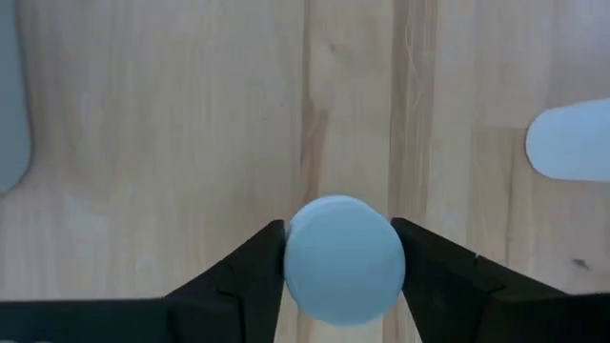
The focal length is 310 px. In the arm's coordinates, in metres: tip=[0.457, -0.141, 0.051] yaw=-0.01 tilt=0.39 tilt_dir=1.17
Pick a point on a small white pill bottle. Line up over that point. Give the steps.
Small white pill bottle: at (344, 259)
Where the gripper would land: (335, 228)
Error right in the picture ≈ -0.003 m
Error up in the picture ≈ -0.004 m
Picture right, in the arm's axes = (cos(yaw), sin(yaw)) = (cos(-0.01), sin(-0.01)) = (1.000, -0.010)
Picture up, in the arm's axes = (-sin(yaw), cos(yaw)) = (0.010, 1.000)
Move = error right × picture right + error up × picture up = -0.003 × (1.000, -0.010) + (-0.004) × (0.010, 1.000) = (-0.003, -0.004) m
New position = tip + move = (0.457, -0.141) + (-0.003, -0.004) = (0.454, -0.145) m
Length of the move = √((-0.003)² + (-0.004)²) = 0.005 m
Lined up to begin with (within 0.02 m)? 0.005 < 0.02, so yes
